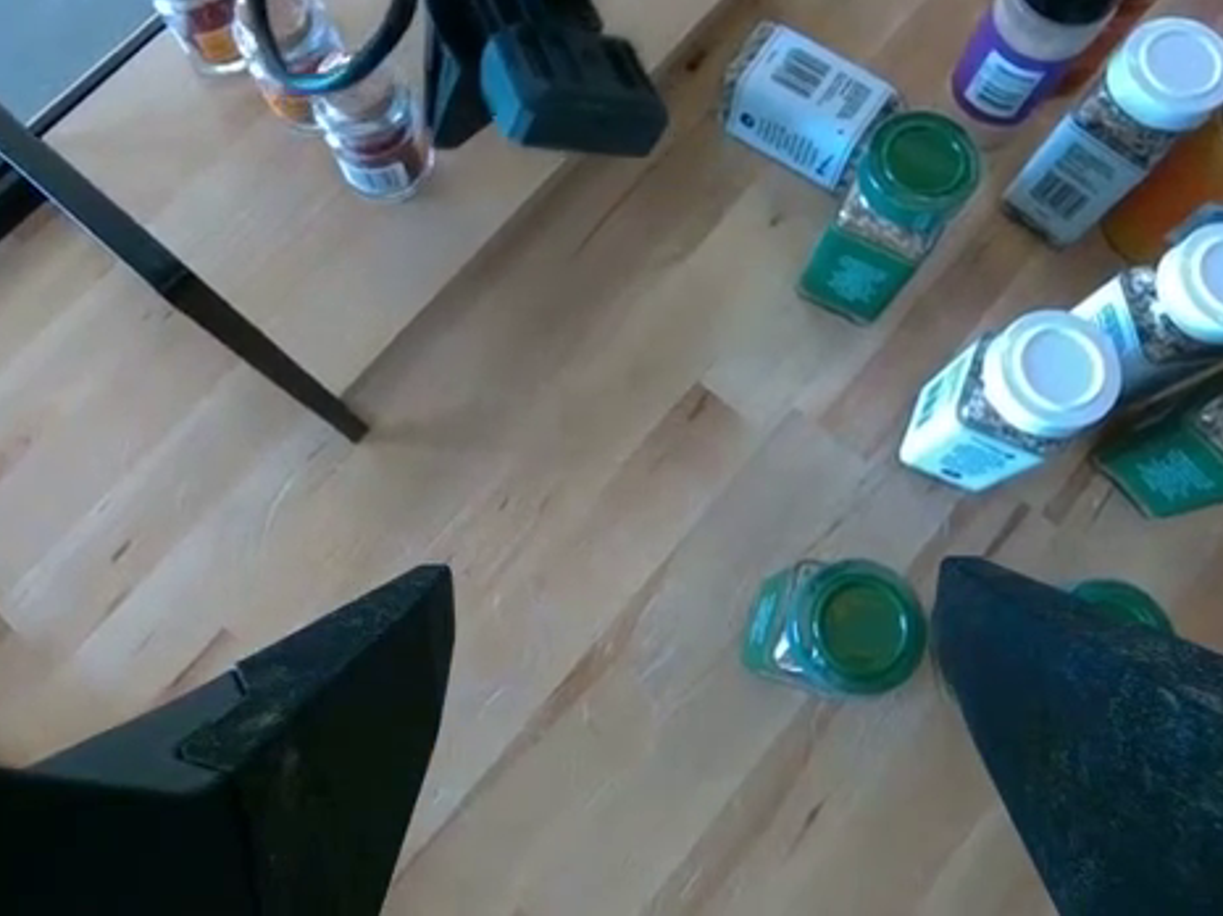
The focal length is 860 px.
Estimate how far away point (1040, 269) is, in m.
0.43
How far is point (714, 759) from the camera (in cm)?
37.6
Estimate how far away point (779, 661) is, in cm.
30.7
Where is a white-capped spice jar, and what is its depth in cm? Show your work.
Pixel: (1190, 309)
Edges: (1166, 256), (1222, 357)
Span in pixels = √((1222 − 1166)² + (357 − 256)²) = 115 px
Actual span ≈ 4.4 cm
Depth = focal length × actual span / span in pixels = 860 × 4.4 / 115 = 32.9 cm
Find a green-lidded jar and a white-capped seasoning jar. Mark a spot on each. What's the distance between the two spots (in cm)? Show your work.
Green-lidded jar: at (921, 164), depth ≈ 32.5 cm
White-capped seasoning jar: at (1171, 72), depth ≈ 33.4 cm
Offset in the image plane ≈ 11.1 cm
Depth offset = 33.4 − 32.5 = 0.9 cm
Total distance = √(offset in the image plane² + depth offset²) = √(11.1² + 0.9²) = 11.1 cm
